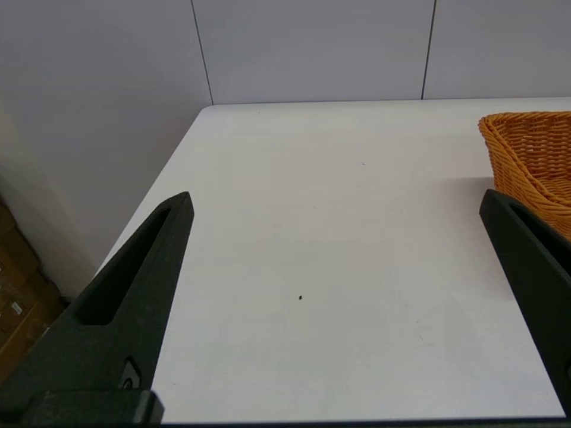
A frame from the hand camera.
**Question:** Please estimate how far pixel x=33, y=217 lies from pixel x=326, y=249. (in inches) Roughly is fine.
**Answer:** Around 41 inches.

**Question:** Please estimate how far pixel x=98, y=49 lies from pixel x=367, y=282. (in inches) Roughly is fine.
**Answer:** Around 26 inches.

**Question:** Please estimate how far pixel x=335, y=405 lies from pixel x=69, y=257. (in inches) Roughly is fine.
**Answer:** Around 46 inches.

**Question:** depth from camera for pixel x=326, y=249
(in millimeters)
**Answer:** It's roughly 415 millimeters from the lens.

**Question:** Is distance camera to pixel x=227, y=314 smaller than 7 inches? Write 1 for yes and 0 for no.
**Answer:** 0

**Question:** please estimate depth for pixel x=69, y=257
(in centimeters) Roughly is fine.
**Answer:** Approximately 123 centimeters.

